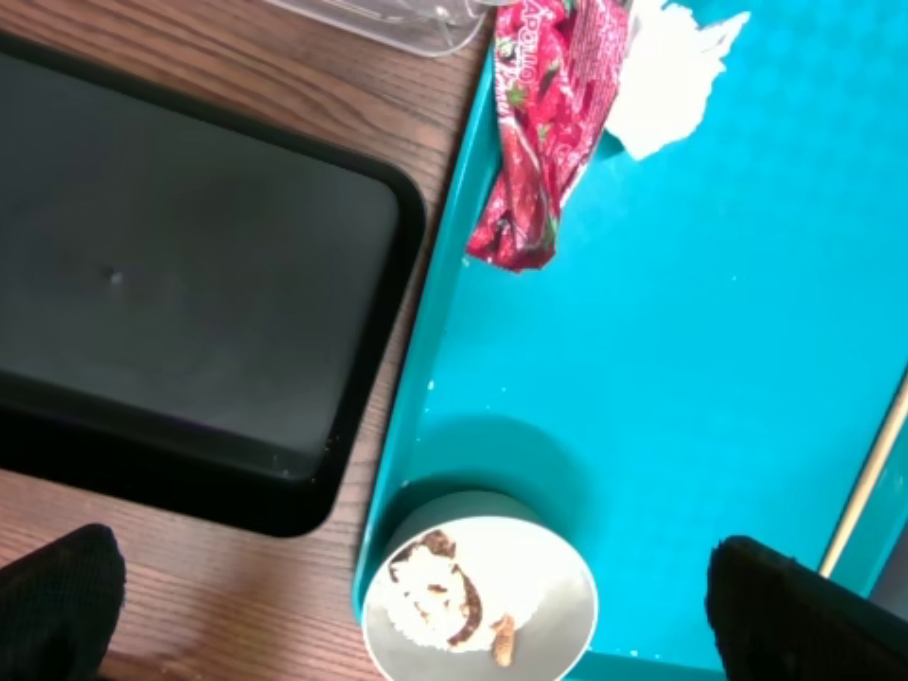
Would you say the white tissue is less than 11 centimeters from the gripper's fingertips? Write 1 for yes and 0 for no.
0
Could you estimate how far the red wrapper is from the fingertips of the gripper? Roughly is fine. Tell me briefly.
Around 23 centimeters, I'd say.
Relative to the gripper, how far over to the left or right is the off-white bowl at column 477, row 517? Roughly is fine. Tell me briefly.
It comes to 3 centimeters to the right.
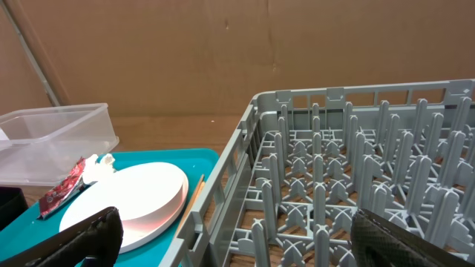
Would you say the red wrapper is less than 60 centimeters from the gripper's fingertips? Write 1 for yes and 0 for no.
1
